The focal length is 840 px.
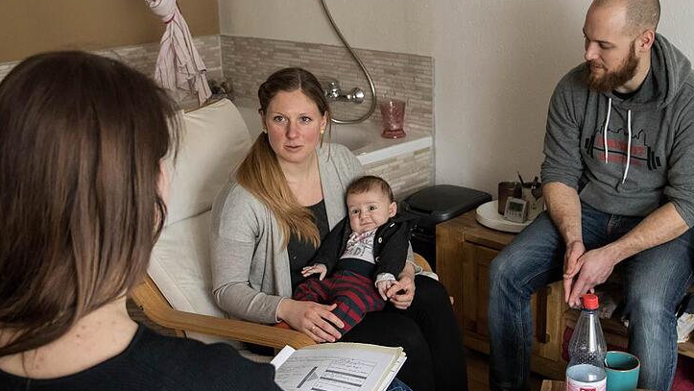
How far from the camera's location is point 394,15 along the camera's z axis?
325 centimetres

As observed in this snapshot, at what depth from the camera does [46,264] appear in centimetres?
96

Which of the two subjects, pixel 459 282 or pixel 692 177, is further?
pixel 459 282

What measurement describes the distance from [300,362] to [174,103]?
831mm

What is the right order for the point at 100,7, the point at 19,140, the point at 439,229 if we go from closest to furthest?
the point at 19,140
the point at 439,229
the point at 100,7

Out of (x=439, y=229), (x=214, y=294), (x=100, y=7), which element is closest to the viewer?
(x=214, y=294)

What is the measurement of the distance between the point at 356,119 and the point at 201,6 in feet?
3.28

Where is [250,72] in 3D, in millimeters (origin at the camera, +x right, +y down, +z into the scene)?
(-458, -581, 3981)

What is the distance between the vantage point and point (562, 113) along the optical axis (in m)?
2.47

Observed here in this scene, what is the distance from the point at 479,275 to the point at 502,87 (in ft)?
2.27

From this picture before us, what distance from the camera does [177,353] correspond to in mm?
1034

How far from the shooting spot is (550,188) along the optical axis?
2483 mm

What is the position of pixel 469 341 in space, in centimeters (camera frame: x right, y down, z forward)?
(42, 50, 288)

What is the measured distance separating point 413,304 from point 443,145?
114cm

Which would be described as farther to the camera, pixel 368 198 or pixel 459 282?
pixel 459 282

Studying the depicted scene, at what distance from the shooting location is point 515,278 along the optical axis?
2.43 meters

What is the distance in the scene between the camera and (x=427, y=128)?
3.27 meters

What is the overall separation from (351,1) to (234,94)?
96cm

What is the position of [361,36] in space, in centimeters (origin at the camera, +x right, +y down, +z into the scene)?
(6, -64, 340)

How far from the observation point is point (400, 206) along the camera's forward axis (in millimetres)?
3097

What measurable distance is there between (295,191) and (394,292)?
38cm

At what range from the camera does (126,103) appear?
97 cm

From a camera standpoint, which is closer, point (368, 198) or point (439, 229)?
point (368, 198)
